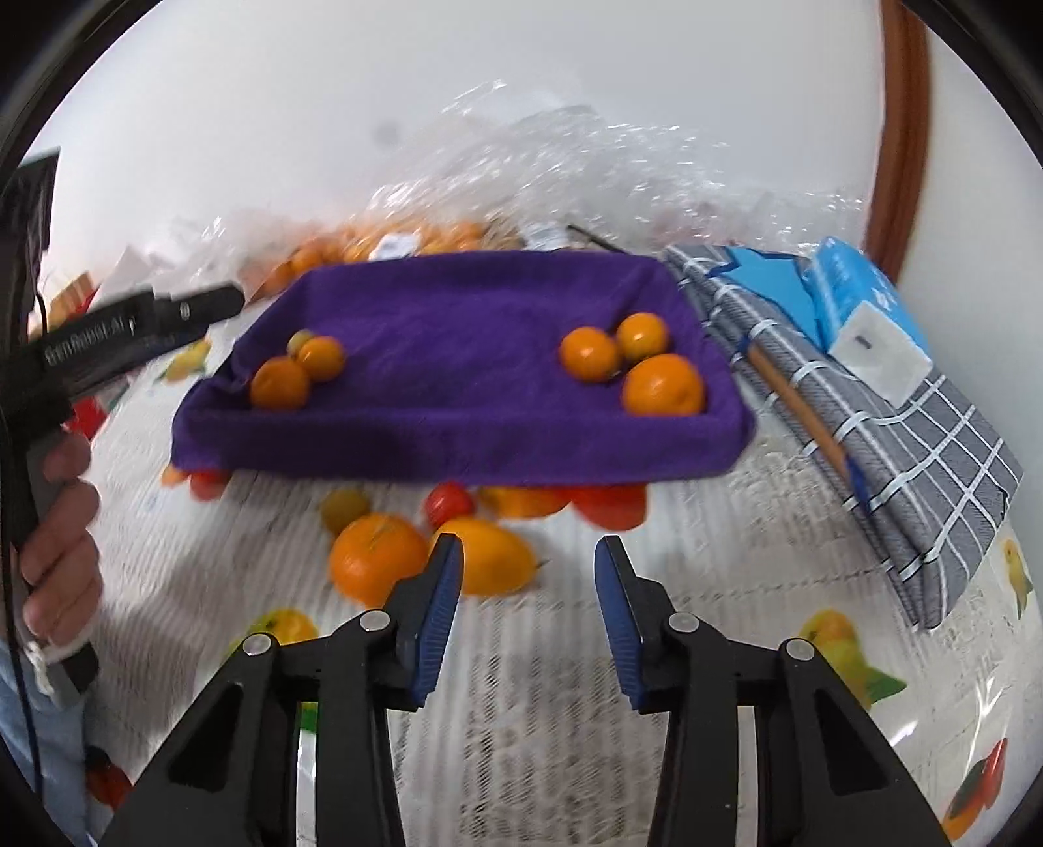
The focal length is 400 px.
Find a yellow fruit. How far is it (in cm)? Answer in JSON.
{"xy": [488, 553], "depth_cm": 14.5}
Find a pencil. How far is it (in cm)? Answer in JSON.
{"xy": [802, 417], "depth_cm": 19.7}
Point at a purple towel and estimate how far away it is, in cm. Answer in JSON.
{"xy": [455, 437], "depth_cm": 17.8}
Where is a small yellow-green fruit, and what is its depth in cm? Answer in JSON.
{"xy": [299, 338], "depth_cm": 24.7}
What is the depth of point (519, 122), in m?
0.35
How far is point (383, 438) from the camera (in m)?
0.18
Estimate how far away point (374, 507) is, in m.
0.19
